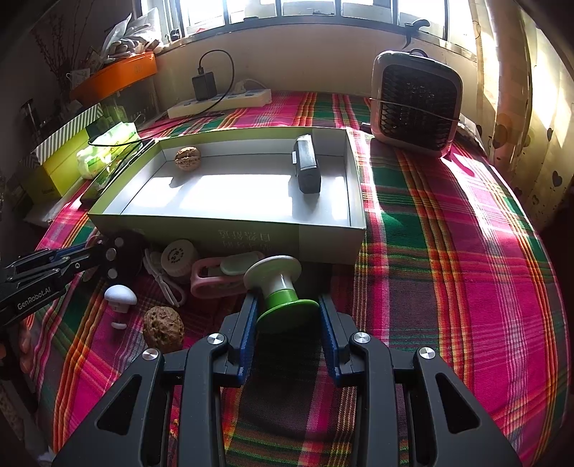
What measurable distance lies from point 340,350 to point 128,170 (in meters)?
0.269

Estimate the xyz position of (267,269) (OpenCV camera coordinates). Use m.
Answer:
(-0.010, 0.015, 0.115)

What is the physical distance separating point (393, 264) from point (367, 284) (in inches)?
1.04

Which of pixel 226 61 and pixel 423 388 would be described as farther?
pixel 226 61

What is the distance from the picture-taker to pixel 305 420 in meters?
0.086

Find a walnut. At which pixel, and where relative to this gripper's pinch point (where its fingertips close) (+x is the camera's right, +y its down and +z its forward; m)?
(187,157), offset (-0.113, -0.132, 0.093)

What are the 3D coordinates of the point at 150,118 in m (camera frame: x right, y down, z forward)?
(-0.402, -0.367, 0.494)

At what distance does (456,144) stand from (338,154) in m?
0.268

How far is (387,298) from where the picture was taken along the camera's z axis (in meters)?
0.128

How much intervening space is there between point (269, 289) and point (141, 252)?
116 millimetres

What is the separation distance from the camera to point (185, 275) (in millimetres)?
136

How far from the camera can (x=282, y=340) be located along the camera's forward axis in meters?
0.117

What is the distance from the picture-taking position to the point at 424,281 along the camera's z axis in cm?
13.2

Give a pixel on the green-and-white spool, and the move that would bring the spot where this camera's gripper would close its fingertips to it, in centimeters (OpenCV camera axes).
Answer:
[283,287], offset (-0.2, -1.2, -1.7)

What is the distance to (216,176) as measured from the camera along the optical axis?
0.223m

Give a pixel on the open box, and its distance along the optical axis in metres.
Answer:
[323, 241], 0.129 metres

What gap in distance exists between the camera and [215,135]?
233 millimetres

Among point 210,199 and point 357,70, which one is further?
point 357,70

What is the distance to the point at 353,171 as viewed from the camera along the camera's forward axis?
0.549 feet

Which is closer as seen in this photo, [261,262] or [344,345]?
[344,345]
